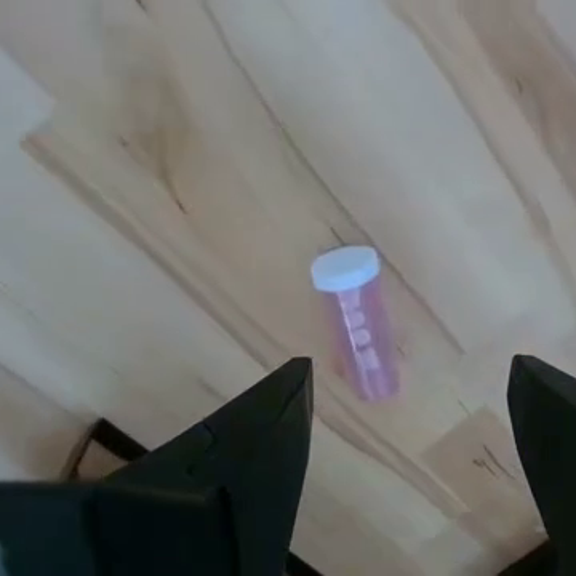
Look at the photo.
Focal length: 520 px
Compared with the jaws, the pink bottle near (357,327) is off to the left.
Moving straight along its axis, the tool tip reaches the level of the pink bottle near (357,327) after 11.1 cm.
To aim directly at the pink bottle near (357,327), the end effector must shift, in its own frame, down.
